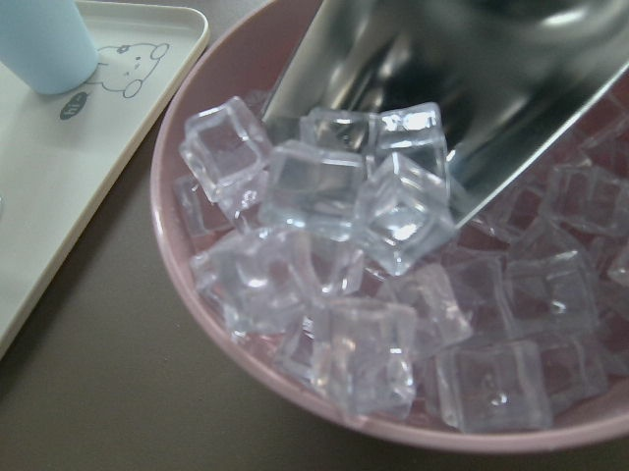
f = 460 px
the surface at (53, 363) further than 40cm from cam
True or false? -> false
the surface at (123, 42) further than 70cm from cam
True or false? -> false
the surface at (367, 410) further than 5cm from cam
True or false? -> true
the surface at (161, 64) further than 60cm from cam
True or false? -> false
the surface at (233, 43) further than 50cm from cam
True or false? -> false
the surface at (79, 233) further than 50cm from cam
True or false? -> false
